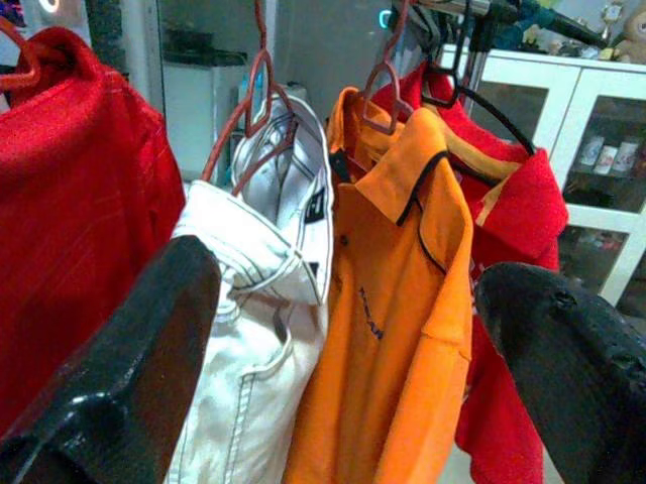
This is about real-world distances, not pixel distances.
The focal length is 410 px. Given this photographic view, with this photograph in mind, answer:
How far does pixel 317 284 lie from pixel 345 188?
152mm

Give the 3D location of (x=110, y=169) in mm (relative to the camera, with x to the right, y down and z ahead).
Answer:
(-162, -52, 311)

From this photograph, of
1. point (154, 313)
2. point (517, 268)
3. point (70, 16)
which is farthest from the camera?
point (70, 16)

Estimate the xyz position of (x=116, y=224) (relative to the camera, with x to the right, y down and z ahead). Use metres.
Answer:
(-0.165, -0.011, 0.328)

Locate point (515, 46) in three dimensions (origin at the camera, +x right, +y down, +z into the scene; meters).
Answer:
(0.527, -0.520, 1.098)

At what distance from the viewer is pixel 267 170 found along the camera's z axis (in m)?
0.406

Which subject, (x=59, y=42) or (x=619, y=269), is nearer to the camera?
(x=59, y=42)

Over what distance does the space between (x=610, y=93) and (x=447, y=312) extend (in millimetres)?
1109

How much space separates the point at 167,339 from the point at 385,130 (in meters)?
0.358

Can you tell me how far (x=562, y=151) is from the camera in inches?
44.78

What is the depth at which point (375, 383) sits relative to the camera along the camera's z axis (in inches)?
14.47

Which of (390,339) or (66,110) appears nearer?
(66,110)

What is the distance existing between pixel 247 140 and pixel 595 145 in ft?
3.673

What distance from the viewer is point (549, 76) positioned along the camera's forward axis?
41.93 inches

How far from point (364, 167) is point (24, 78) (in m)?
0.284

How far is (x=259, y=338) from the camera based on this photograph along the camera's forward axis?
0.253m

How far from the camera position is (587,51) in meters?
1.079

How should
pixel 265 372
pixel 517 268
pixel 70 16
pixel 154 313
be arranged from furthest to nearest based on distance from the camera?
pixel 70 16 → pixel 265 372 → pixel 517 268 → pixel 154 313

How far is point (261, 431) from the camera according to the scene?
273 mm

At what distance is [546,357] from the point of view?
0.077 metres

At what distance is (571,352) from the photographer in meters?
0.070

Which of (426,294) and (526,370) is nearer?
(526,370)

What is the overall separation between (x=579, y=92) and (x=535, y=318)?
124.5cm
